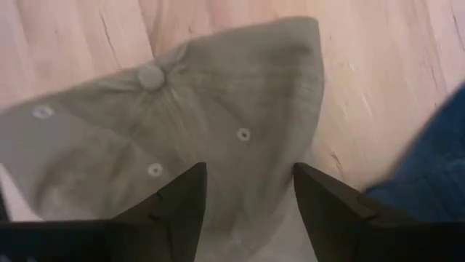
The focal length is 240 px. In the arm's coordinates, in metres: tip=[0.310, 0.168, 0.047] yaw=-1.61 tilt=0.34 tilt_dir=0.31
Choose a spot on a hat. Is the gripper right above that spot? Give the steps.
Hat: pixel (182, 124)
Going straight down, the gripper lands at: (255, 159)
Gap right in the picture ≈ -0.049 m
Gap up in the picture ≈ 0.022 m
Picture right, in the arm's axes = (cos(yaw), sin(yaw)) = (cos(-1.61), sin(-1.61)) = (-0.039, -0.999)
Picture up, in the arm's axes = (-sin(yaw), cos(yaw)) = (0.999, -0.039)
Move = gap right * picture right + gap up * picture up = -0.049 * (-0.039, -0.999) + 0.022 * (0.999, -0.039) = (0.024, 0.048) m
New position = tip + move = (0.310, 0.168) + (0.024, 0.048) = (0.334, 0.216) m
Distance to move = sqrt(0.024^2 + 0.048^2) = 0.054 m
Lined up (within 0.02 m)? 0.054 >= 0.02, so no
